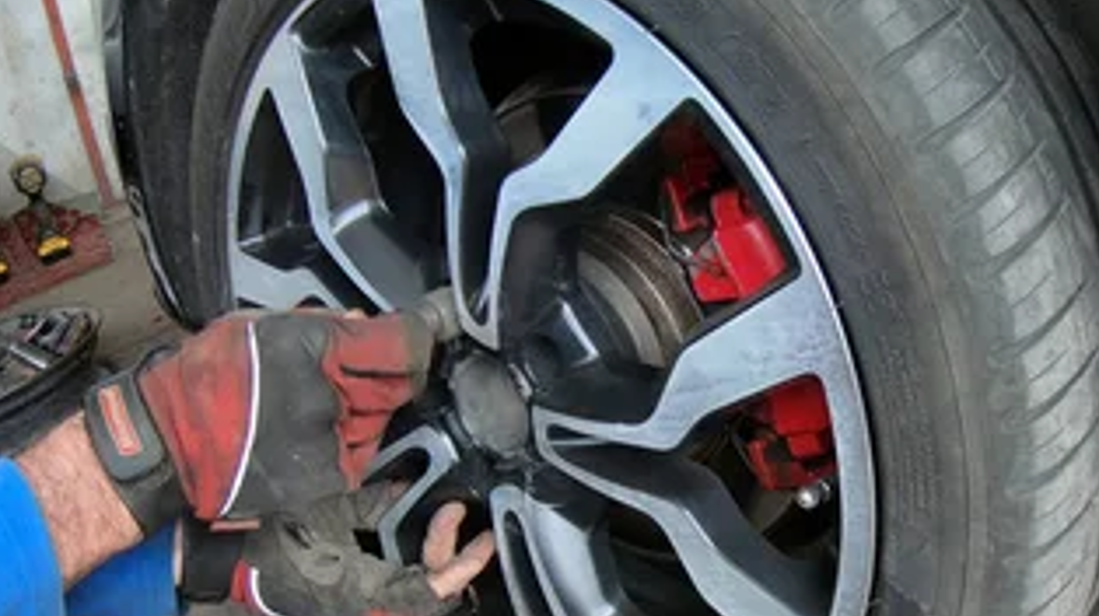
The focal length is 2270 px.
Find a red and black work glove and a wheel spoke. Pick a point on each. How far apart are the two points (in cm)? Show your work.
Red and black work glove: at (257, 414), depth ≈ 127.2 cm
Wheel spoke: at (442, 106), depth ≈ 127.5 cm
Difference across the image ≈ 20.2 cm
Depth difference = 127.5 - 127.2 = 0.3 cm
Straight-line distance = √(difference across the image² + depth difference²) = √(20.2² + 0.3²) = 20.2 cm
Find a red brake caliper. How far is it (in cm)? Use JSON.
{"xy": [733, 281], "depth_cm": 127.7}
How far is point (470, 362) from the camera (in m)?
1.356
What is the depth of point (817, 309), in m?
1.163
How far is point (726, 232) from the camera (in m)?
1.253
